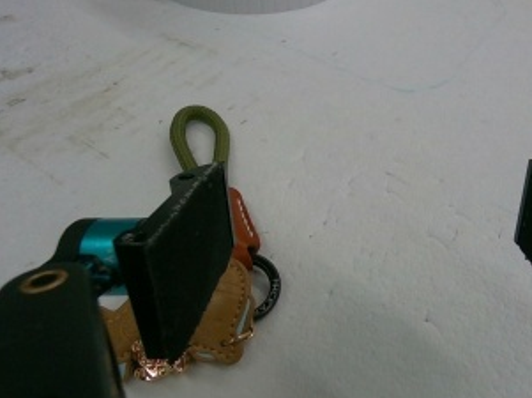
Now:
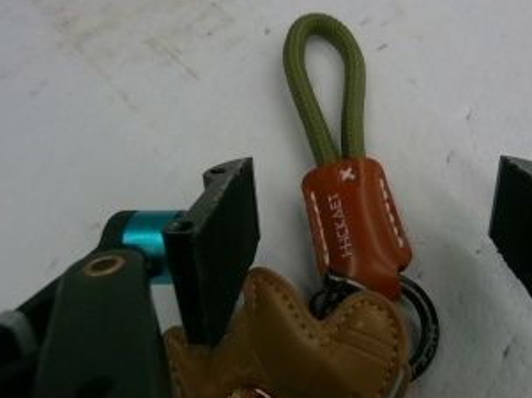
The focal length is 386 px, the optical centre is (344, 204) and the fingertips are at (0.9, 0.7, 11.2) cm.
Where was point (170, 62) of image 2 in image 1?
[86, 149]
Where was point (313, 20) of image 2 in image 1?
[191, 109]
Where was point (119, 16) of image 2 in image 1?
[44, 124]
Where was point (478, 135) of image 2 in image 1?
[309, 167]
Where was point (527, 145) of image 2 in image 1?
[343, 169]
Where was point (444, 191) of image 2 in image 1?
[287, 204]
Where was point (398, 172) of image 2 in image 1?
[255, 195]
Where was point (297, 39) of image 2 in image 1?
[179, 123]
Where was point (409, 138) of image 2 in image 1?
[262, 175]
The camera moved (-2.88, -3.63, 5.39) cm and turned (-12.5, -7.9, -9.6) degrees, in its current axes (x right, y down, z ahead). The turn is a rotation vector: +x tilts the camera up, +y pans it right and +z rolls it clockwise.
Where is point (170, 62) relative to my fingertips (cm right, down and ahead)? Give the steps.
In image 1: (86, 149)
Lens distortion: small
Without the rotation = (86, 149) rotated by (12.5, 7.9, 9.6) degrees = (162, 29)
Shift in y = 29 − 62 = -33 px
Pixels from centre = 29 − 204 = -175 px
Depth = (focal length × move down − pixels from centre × move ahead) / shift = (386 × (-3.63) − (-175) × 5.39) / (-33) = (-1401.18 − (-943.25)) / (-33) = -457.93 / (-33) = 13.9 cm
Right of the camera = (x − centre x) × depth / focal length = (170 − 344) × 13.9 / 386 = -6.3 cm
Down from the camera = (y − centre y) × depth / focal length = (62 − 204) × 13.9 / 386 = -5.1 cm
From the fingertips = (right, down, depth) − fingertips = (-6.3, -5.1, 13.9) − (0.9, 0.7, 11.2) = (-7.2, -5.8, 2.7) cm
Between the fingers? no
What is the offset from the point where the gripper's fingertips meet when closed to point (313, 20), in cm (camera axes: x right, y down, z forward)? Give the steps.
In image 1: (191, 109)
Lens distortion: small
Without the rotation = (191, 109) rotated by (12.5, 7.9, 9.6) degrees = (265, -2)
Shift in x = 265 − 313 = -48 px
Pixels from centre = 265 − 344 = -79 px
Depth = (focal length × move right − pixels from centre × move ahead) / shift = (386 × (-2.88) − (-79) × 5.39) / (-48) = (-1111.68 − (-425.81)) / (-48) = -685.87 / (-48) = 14.3 cm
Right of the camera = (x − centre x) × depth / focal length = (313 − 344) × 14.3 / 386 = -1.1 cm
Down from the camera = (y − centre y) × depth / focal length = (20 − 204) × 14.3 / 386 = -6.8 cm
From the fingertips = (right, down, depth) − fingertips = (-1.1, -6.8, 14.3) − (0.9, 0.7, 11.2) = (-2.0, -7.5, 3.1) cm
Between the fingers? no
